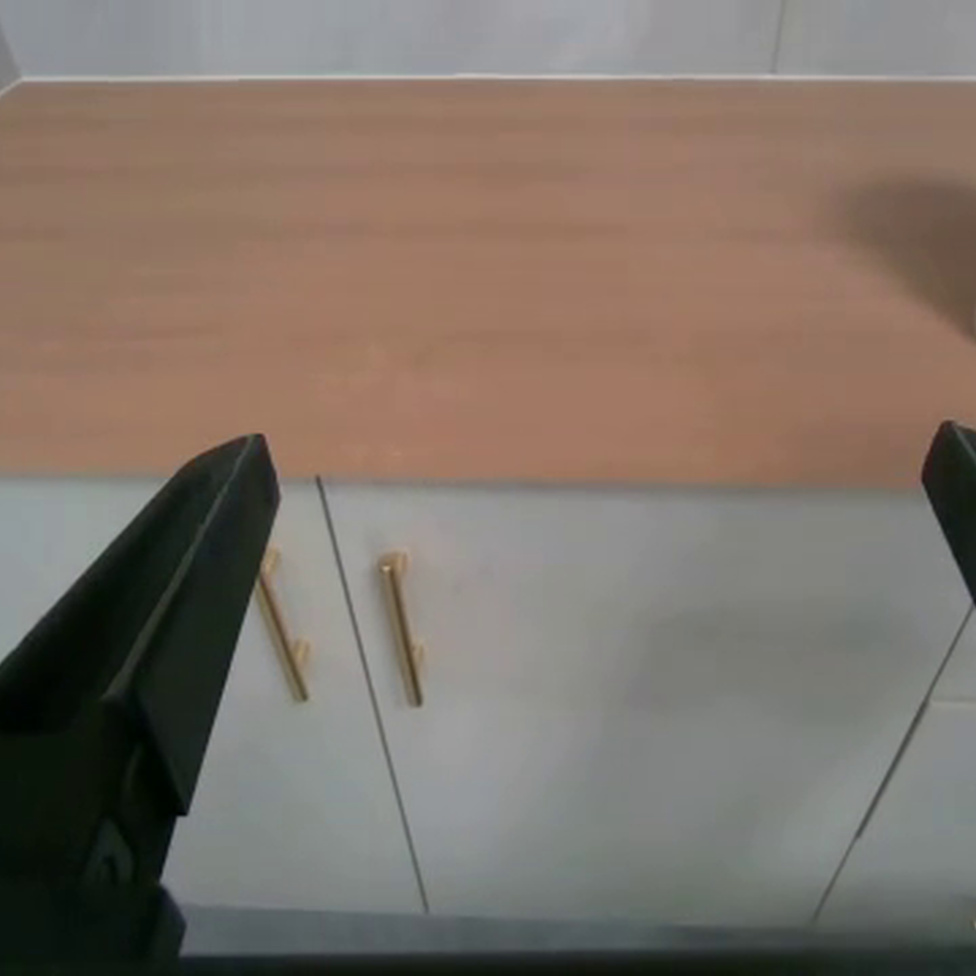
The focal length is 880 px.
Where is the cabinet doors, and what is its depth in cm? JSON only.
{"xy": [573, 706], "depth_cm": 64.1}
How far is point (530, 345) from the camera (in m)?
0.531
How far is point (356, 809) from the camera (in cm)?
78.4
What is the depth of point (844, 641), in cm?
58.0
